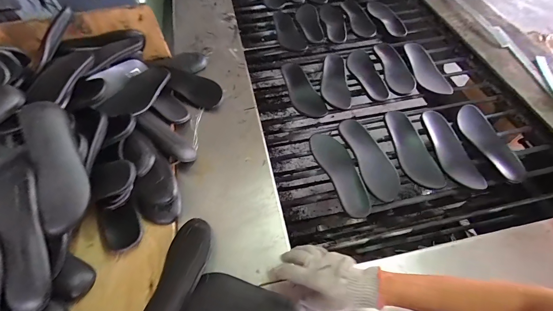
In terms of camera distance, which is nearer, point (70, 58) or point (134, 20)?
point (70, 58)

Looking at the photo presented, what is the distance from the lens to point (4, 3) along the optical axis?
0.782 metres

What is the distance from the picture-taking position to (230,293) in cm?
52.1

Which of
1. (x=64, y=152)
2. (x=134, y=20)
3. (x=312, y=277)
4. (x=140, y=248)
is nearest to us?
(x=312, y=277)

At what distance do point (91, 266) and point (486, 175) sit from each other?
0.967 meters

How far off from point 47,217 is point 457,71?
46.69 inches

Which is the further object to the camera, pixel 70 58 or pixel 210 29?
pixel 210 29

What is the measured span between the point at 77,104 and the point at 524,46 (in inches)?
52.57

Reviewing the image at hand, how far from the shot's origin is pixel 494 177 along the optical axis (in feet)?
2.309

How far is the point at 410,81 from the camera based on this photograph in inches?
35.73

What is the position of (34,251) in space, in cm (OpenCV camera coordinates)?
(-39.7, 15.8, 44.1)

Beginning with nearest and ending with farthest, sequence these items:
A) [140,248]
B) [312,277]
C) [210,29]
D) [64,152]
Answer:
[312,277], [64,152], [140,248], [210,29]

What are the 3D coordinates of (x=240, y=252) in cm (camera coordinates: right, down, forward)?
(-7.5, 20.7, 57.0)

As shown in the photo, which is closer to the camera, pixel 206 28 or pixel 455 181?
pixel 455 181

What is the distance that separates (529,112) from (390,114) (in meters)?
0.402

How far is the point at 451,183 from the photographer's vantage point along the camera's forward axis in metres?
0.665

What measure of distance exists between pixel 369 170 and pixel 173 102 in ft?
1.892

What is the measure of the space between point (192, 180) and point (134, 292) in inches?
10.30

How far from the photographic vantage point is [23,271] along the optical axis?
43.3 cm

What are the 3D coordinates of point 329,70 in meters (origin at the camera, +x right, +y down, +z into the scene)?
(0.173, -0.277, 0.871)

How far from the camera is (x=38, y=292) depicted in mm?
433

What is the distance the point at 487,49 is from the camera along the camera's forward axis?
0.883 metres

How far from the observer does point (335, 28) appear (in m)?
1.020
